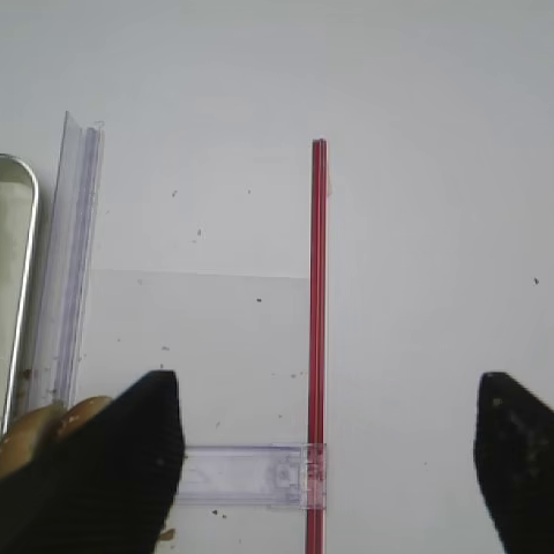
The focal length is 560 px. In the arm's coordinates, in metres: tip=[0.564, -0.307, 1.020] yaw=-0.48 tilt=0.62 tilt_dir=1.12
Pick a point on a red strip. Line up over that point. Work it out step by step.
Red strip: at (315, 516)
Going straight down, the gripper lands at: (334, 405)
Error right in the image ≈ -0.011 m
Error up in the image ≈ -0.067 m
Image right, in the arm's axes = (cos(yaw), sin(yaw)) = (cos(-0.48), sin(-0.48)) = (0.887, -0.462)
Image up, in the arm's axes = (-sin(yaw), cos(yaw)) = (0.462, 0.887)
Move = error right · image right + error up · image up = -0.011 · (0.887, -0.462) + (-0.067) · (0.462, 0.887) = (-0.041, -0.054) m
Goal = tip + move = (0.564, -0.307) + (-0.041, -0.054) = (0.523, -0.361) m
Length of the move = √((-0.041)² + (-0.054)²) = 0.068 m
Lined up before the move (within 0.02 m)? 0.068 ≥ 0.02, so no
